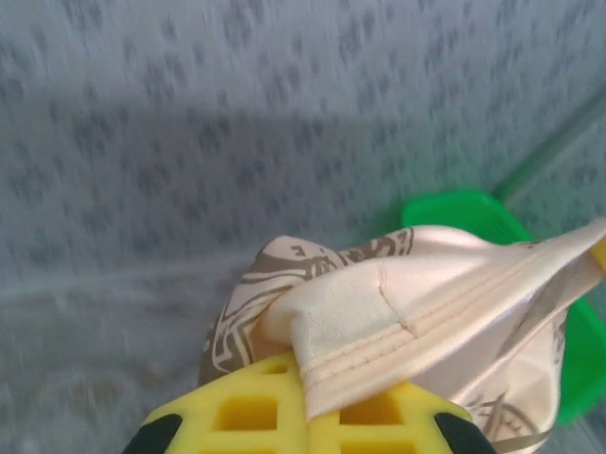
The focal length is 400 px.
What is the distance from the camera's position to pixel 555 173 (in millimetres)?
719

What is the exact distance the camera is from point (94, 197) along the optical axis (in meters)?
0.432

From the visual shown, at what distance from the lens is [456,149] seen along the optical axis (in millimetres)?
631

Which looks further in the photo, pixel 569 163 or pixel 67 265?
pixel 569 163

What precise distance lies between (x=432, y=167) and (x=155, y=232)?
1.421ft

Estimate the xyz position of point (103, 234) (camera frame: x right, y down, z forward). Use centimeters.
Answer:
(-24.3, 0.9, 48.6)

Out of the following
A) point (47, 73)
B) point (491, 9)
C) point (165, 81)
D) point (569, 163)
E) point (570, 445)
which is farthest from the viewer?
point (569, 163)

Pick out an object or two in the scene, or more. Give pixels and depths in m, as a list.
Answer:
- pale stitched hem (418, 323): 0.082 m

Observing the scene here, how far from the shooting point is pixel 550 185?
2.393 feet

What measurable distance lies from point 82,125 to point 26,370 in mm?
282

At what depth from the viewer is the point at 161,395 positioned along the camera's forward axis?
46.7 cm

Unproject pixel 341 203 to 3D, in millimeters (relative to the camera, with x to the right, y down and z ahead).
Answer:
(60, -36, 636)

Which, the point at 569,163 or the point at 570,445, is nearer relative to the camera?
the point at 570,445

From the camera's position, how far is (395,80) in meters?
0.454

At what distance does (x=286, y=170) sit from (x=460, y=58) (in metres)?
0.245

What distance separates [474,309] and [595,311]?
764 millimetres

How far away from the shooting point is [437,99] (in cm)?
51.0

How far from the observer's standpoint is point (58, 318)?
1.564 ft
